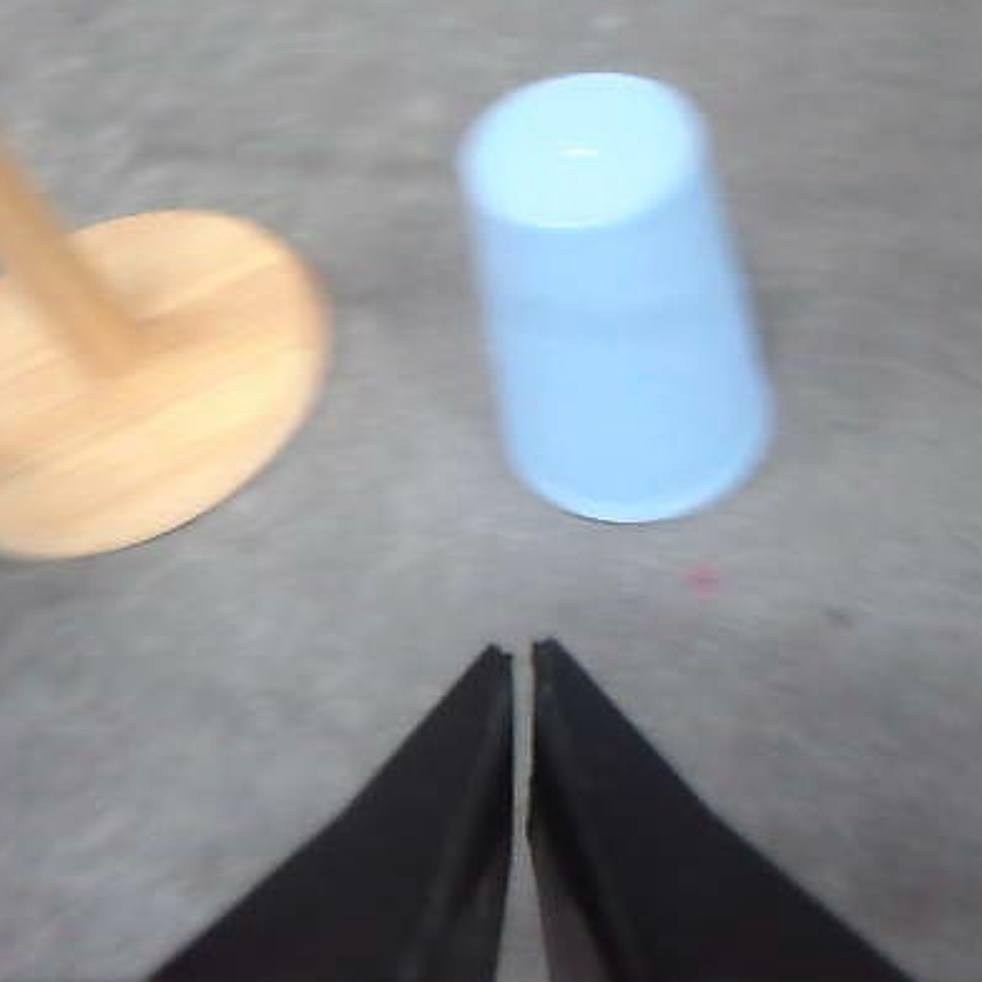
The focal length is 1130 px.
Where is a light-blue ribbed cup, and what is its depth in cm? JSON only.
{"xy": [624, 350], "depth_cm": 28.6}
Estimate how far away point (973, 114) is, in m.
0.411
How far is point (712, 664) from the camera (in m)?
0.304
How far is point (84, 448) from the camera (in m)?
0.375
